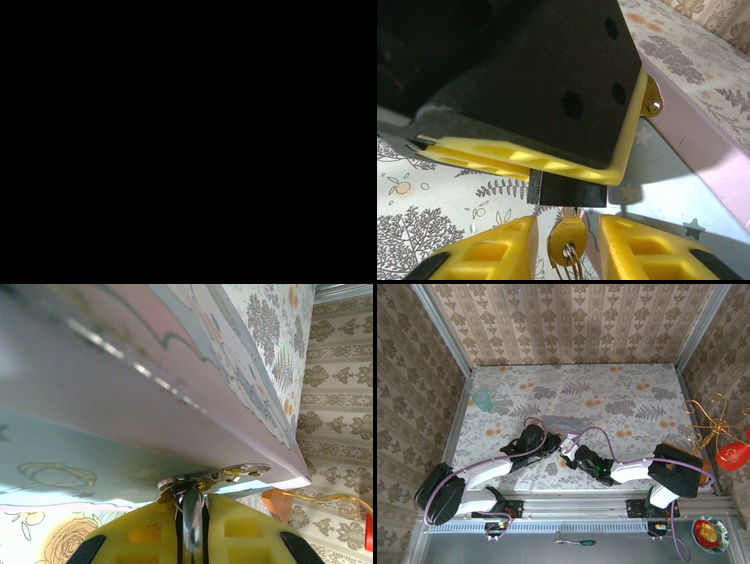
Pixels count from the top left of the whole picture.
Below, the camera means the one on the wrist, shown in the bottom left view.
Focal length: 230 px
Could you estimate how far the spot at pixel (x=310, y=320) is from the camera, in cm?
65.1 centimeters.
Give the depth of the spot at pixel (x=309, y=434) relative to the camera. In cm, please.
66.5 centimeters.
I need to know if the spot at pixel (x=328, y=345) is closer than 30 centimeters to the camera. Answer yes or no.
No.
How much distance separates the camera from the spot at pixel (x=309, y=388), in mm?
684 millimeters.
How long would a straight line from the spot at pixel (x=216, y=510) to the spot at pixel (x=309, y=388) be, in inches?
28.3 inches.
